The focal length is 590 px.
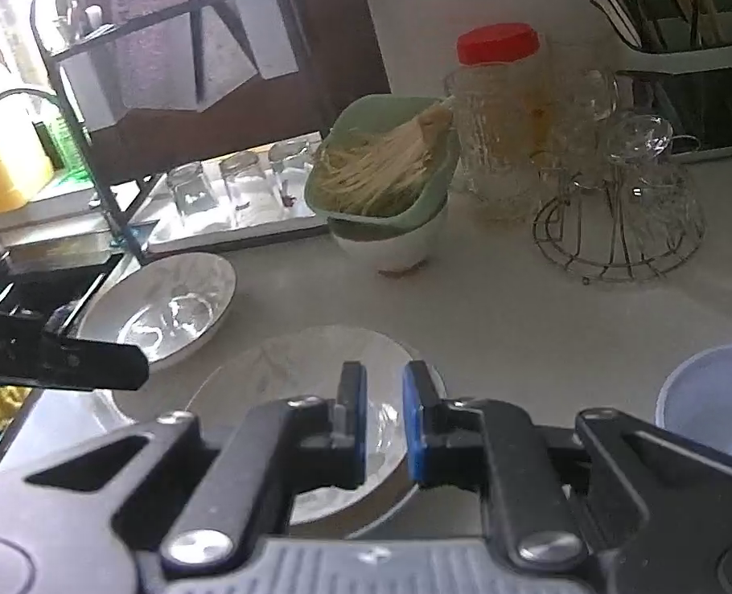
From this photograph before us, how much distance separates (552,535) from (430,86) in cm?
68.5

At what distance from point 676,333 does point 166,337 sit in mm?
481

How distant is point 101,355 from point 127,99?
50.3cm

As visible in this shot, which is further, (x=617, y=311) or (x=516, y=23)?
(x=516, y=23)

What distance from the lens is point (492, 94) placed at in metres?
0.563

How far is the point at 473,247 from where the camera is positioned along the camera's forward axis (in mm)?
582

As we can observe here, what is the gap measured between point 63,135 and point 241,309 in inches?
20.63

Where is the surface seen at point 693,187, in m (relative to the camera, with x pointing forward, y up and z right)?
(0.558, 0.109, 0.351)

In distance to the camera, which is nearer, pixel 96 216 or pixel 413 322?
pixel 413 322

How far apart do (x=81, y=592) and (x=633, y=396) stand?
1.348 ft

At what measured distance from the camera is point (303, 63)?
55.2cm

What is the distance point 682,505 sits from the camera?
0.060 m

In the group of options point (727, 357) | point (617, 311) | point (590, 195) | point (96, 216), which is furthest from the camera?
point (96, 216)

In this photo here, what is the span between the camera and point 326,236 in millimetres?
665

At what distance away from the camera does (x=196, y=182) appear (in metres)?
0.718

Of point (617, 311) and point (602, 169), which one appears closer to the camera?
point (617, 311)

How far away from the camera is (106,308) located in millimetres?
618

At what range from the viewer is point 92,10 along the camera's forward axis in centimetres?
53.8

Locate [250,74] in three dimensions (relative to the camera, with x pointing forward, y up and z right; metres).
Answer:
(0.574, 0.228, -0.120)

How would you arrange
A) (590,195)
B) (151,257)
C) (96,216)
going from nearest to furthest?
(590,195), (151,257), (96,216)

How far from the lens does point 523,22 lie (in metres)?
0.605

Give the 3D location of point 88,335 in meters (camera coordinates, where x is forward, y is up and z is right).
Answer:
(0.587, -0.047, -0.295)

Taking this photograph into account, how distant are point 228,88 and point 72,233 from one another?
453 millimetres
